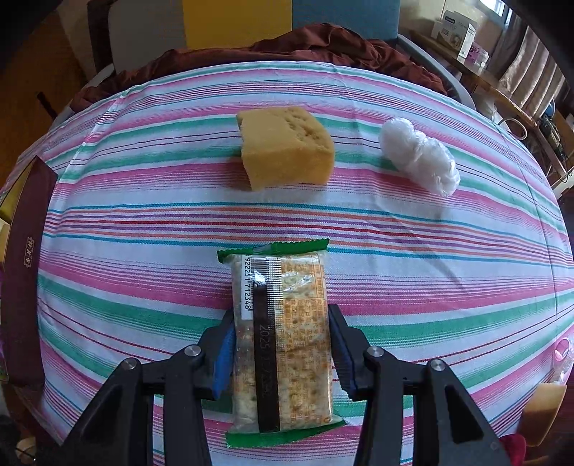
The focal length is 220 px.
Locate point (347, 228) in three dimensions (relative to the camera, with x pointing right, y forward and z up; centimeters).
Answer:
(4.3, 13.8, 1.4)

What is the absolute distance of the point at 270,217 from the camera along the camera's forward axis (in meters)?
0.141

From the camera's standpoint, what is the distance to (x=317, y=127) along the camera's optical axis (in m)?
0.135

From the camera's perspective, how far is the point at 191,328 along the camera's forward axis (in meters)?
0.115

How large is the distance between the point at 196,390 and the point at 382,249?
12.9 centimetres

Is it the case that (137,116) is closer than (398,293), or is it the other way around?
(398,293)

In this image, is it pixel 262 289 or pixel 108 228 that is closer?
pixel 262 289

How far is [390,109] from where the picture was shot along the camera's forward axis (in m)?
0.190

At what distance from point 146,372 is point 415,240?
172 millimetres

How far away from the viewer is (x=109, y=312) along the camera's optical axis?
4.55 inches

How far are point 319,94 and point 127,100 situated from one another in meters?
0.288

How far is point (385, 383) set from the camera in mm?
60

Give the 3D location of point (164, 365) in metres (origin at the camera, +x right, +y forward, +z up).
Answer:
(-0.047, 0.071, -0.046)

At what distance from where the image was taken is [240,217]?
14.2cm

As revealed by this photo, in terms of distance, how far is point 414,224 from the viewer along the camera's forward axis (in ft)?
0.458

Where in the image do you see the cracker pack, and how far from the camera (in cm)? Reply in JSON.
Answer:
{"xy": [283, 340], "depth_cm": 9.8}

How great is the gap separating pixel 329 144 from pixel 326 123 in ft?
0.217
